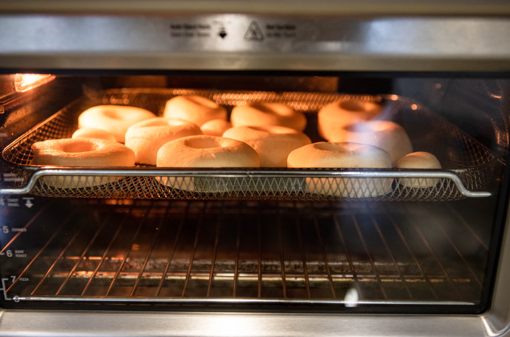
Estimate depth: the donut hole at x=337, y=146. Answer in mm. The donut hole at x=337, y=146 is at a depth of 477 mm.
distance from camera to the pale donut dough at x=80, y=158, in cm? The pale donut dough at x=80, y=158 lies at roughly 45.4 cm from the camera.
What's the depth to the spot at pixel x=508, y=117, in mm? The depth of the spot at pixel x=508, y=117 is 395 mm.
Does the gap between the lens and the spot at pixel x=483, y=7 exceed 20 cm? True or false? true
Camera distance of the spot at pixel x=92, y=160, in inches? The spot at pixel x=92, y=160 is at a depth of 17.9 in.
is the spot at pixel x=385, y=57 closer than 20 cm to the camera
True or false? false
